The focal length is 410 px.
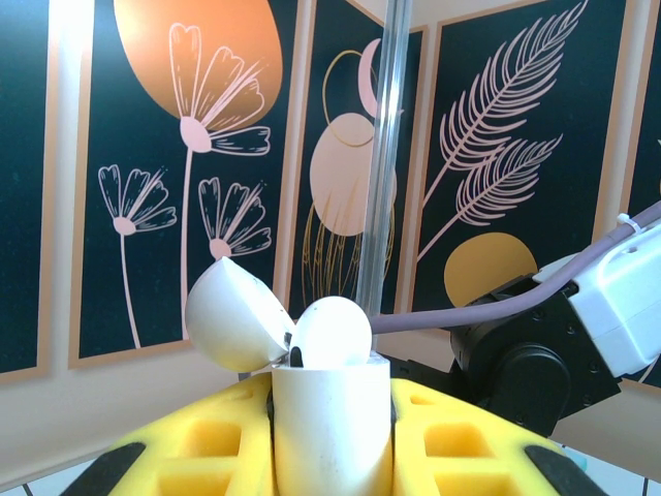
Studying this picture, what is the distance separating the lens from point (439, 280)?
82.9cm

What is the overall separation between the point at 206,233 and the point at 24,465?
1.141 ft

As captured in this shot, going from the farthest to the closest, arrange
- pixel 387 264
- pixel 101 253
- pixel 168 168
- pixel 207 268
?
1. pixel 387 264
2. pixel 207 268
3. pixel 168 168
4. pixel 101 253

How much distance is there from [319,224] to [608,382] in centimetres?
62.3

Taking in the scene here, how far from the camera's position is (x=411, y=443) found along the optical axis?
61mm

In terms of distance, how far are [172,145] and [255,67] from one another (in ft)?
0.63

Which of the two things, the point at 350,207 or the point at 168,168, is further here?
the point at 350,207

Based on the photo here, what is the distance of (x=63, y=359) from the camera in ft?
1.58

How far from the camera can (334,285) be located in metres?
0.85

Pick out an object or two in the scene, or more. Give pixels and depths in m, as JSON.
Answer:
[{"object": "white charging case", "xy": [331, 424], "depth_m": 0.062}]

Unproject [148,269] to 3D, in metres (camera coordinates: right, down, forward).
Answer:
(-0.242, 0.025, 0.547)

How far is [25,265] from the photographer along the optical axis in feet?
1.45

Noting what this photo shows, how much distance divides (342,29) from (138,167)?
0.48 m

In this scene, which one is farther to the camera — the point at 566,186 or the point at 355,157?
the point at 355,157

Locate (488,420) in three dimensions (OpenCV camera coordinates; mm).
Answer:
(27, 28, 67)

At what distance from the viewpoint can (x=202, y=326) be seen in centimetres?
7.8

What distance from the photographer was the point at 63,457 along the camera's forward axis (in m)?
0.49

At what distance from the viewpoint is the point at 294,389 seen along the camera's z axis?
0.212 feet
